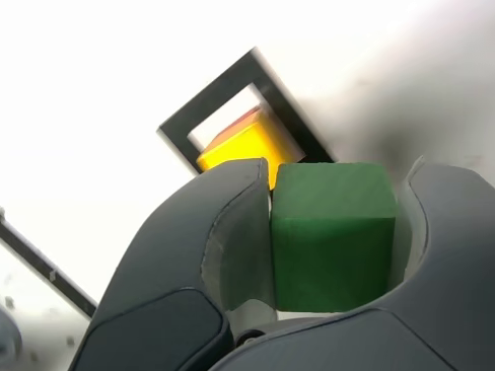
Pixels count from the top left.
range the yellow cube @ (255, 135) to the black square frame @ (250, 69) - 5.8cm
